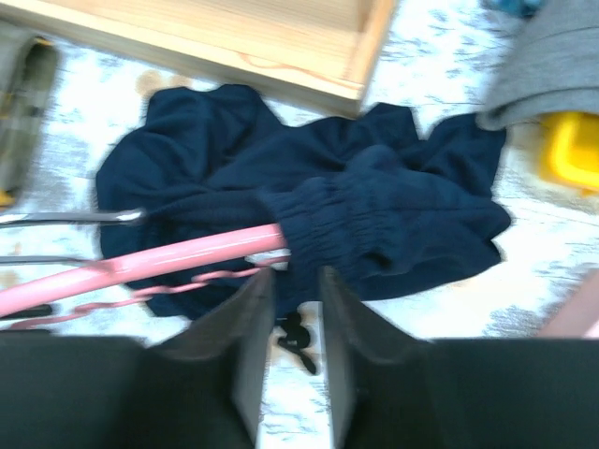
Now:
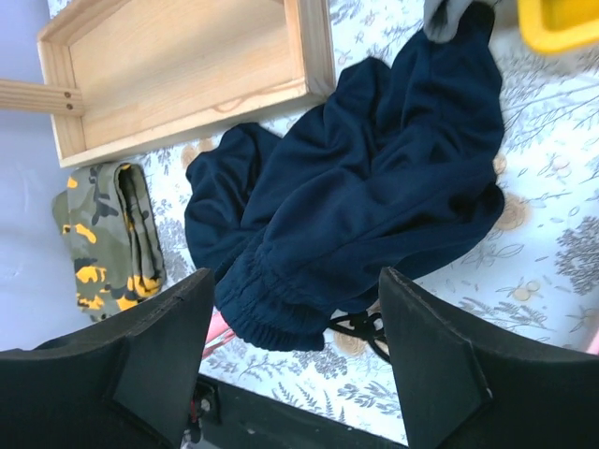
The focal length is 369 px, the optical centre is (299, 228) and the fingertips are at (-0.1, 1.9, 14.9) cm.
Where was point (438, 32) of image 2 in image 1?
[486, 123]
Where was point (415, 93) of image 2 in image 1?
[443, 158]
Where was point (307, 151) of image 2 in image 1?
[319, 150]
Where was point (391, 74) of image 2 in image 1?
[425, 132]
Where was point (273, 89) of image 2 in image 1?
[323, 77]
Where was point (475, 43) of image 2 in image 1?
[496, 146]
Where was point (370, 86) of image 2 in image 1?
[399, 130]
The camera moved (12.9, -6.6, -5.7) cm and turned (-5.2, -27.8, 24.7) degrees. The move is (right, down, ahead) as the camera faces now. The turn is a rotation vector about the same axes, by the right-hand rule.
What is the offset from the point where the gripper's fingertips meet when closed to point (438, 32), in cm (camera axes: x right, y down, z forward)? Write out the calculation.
Match in image 1: (486, 123)
Lens distortion: small
With the camera's turn undone = (486, 123) rotated by (5.2, 27.8, -24.7) degrees = (706, -133)
Disparity in x = 706 - 438 = 268 px
Pixels from centre = 706 - 299 = 407 px
Depth = (focal length · move right - pixels from centre · move ahead) / disparity = (369 · 12.9 - 407 · (-5.7)) / 268 = (4760.1 - (-2319.9)) / 268 = 7080 / 268 = 26.4 cm
Right of the camera ≈ 10.1 cm
Down from the camera ≈ -14.2 cm
Offset = (right, down, depth) - fingertips = (10.1, -14.2, 26.4) - (-0.1, 1.9, 14.9) = (10.2, -16.1, 11.5) cm
Would closing now pinch that exact spot? no
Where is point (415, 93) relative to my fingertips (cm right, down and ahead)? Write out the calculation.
Match in image 1: (443, 158)
Lens distortion: small
With the camera's turn undone = (443, 158) rotated by (5.2, 27.8, -24.7) degrees = (648, -38)
Disparity in x = 648 - 415 = 233 px
Pixels from centre = 648 - 299 = 349 px
Depth = (focal length · move right - pixels from centre · move ahead) / disparity = (369 · 12.9 - 349 · (-5.7)) / 233 = (4760.1 - (-1989.3)) / 233 = 6749.4 / 233 = 29.0 cm
Right of the camera = (x - centre x) · depth / focal length = (415 - 299) · 29.0 / 369 = 9.1 cm
Down from the camera = (y - centre y) · depth / focal length = (93 - 228) · 29.0 / 369 = -10.6 cm
Offset = (right, down, depth) - fingertips = (9.1, -10.6, 29.0) - (-0.1, 1.9, 14.9) = (9.2, -12.5, 14.1) cm
Would closing now pinch that exact spot? no
